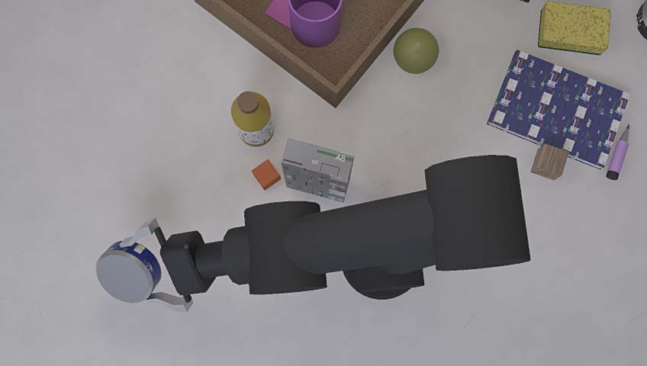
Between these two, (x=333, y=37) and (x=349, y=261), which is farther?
(x=333, y=37)

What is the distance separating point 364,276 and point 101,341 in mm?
424

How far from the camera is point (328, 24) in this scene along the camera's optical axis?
1.154 meters

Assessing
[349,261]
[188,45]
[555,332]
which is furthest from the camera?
[188,45]

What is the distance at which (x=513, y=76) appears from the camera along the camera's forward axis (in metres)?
1.219

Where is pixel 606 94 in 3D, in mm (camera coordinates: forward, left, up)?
(1214, -457, 143)

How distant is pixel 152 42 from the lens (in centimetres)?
124.3

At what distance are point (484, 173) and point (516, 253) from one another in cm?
8.4

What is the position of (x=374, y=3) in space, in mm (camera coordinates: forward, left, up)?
(1255, -85, 300)

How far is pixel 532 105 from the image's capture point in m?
1.209

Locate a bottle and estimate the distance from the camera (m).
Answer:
(252, 118), 1.091 m

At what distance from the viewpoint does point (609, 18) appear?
1.219 meters

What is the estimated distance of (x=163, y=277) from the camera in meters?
1.167

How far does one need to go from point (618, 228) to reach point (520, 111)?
0.784ft

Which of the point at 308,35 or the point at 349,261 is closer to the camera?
the point at 349,261

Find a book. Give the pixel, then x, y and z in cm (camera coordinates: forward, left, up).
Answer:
(558,109), at (120.8, -37.8, 11.8)

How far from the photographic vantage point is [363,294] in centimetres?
114.5

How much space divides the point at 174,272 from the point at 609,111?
0.729m

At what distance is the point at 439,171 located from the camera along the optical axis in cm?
76.2
